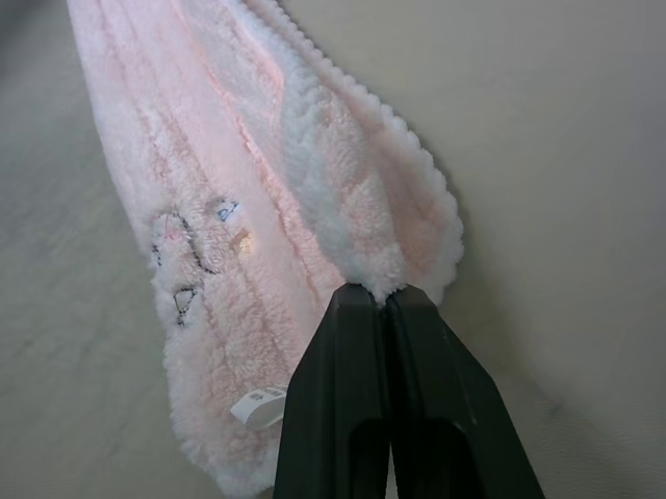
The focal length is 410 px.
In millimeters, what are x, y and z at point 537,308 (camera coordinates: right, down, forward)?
(59, 17, 116)

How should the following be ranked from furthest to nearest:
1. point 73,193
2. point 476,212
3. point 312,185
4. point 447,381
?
point 73,193, point 476,212, point 312,185, point 447,381

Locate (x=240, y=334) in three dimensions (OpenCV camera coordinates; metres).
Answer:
(-0.024, 0.023, 0.113)

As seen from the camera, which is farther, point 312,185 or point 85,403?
point 85,403

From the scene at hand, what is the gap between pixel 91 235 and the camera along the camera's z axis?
0.174 m

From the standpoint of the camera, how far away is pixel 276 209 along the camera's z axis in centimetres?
12.8

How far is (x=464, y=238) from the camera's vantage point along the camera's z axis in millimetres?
128

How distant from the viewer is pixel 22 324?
163mm

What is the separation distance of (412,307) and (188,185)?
101 millimetres

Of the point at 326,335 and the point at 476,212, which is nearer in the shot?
the point at 326,335

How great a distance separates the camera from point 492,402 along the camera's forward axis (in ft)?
0.202

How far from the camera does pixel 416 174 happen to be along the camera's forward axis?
0.413ft

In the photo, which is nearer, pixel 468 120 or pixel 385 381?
pixel 385 381

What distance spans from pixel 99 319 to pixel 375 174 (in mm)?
123

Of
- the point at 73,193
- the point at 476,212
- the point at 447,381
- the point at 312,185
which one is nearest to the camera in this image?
the point at 447,381

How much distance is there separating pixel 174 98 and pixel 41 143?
8.9cm

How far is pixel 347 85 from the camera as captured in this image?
0.532 ft

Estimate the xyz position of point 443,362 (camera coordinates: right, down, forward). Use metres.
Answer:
(0.018, 0.018, 0.065)

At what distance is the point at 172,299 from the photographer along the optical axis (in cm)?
12.7

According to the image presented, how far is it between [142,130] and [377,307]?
0.448ft

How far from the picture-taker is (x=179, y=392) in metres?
0.113

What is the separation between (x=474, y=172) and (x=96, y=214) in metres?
0.156

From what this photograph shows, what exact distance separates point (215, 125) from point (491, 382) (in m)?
0.131
